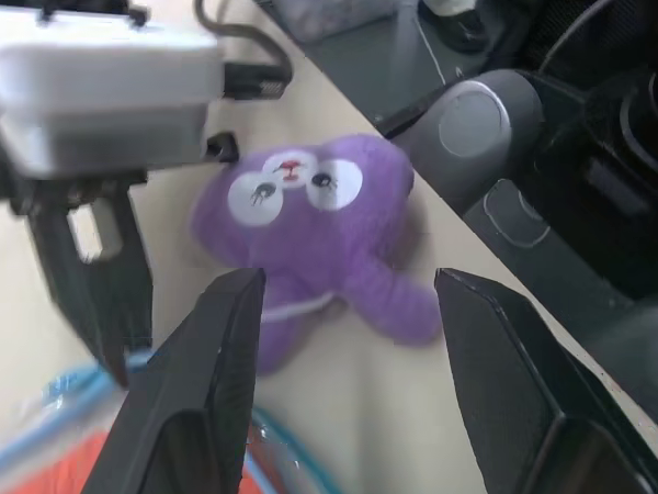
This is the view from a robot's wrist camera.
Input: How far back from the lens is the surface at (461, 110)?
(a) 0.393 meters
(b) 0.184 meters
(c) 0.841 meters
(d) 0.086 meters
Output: a
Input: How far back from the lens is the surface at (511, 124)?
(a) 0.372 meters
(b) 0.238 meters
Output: a
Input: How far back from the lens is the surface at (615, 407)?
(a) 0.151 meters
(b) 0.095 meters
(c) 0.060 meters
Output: c
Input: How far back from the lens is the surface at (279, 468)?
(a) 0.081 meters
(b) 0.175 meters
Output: b
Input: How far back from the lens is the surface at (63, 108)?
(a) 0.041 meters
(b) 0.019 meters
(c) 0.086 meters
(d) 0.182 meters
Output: c
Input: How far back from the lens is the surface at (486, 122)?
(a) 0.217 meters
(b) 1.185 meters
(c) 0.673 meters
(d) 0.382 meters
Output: d
